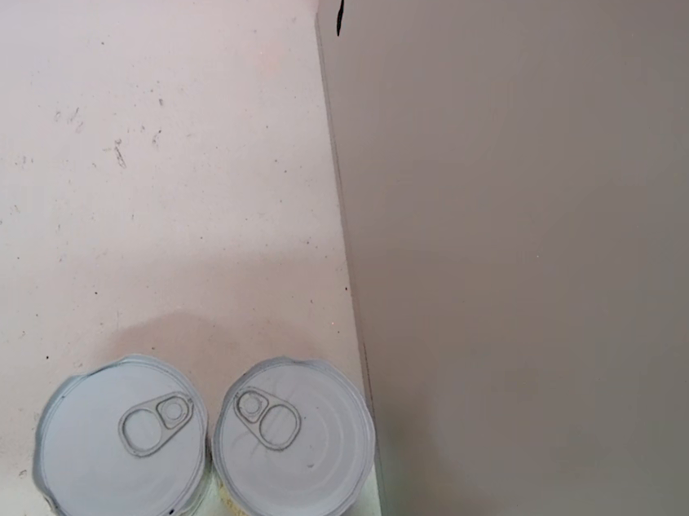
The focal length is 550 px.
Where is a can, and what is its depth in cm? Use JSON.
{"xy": [121, 430], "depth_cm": 24.0}
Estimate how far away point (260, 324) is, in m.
0.34
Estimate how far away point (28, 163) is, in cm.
35.7
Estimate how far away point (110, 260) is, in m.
0.34
